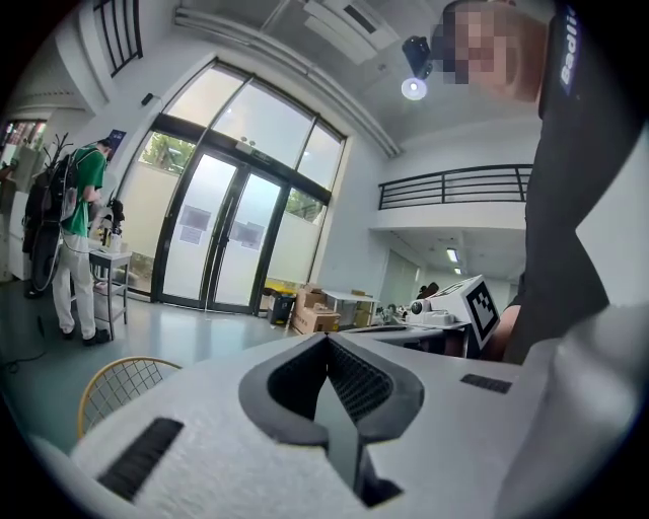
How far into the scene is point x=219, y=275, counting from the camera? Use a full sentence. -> The picture puts point x=219, y=275 at a depth of 202cm.
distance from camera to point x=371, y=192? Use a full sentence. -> Point x=371, y=192 lies at roughly 347cm from the camera.
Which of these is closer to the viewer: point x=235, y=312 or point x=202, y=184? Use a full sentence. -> Between point x=235, y=312 and point x=202, y=184, the one closer to the camera is point x=202, y=184.
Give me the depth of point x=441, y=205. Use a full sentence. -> The scene depth at point x=441, y=205 is 231cm.
